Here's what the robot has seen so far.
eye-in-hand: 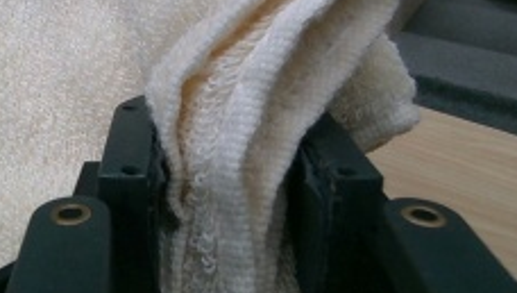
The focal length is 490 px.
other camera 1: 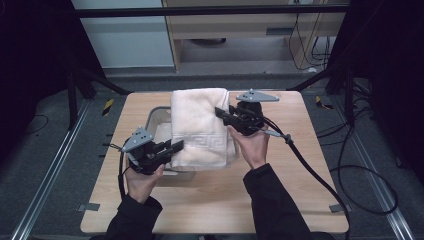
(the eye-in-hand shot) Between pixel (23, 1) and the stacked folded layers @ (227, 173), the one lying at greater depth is pixel (23, 1).
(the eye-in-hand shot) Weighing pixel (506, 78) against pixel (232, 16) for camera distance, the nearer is pixel (232, 16).
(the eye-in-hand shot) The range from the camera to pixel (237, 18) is 0.079 m.
